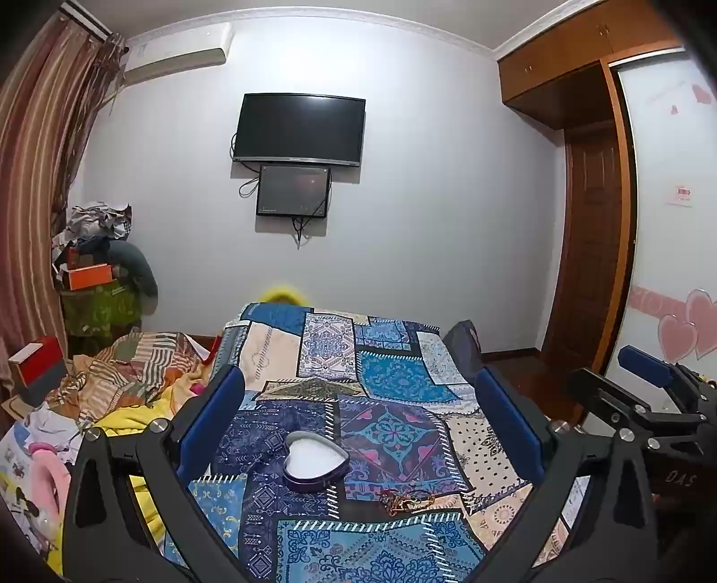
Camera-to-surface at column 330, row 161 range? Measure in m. 1.38
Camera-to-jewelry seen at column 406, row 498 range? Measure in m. 0.30
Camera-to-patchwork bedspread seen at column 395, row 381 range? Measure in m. 0.74
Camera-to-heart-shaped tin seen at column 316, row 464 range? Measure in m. 0.33
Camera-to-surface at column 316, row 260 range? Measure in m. 1.56
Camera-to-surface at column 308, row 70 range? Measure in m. 1.28
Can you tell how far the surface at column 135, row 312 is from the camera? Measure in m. 1.30
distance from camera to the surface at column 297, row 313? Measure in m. 0.93
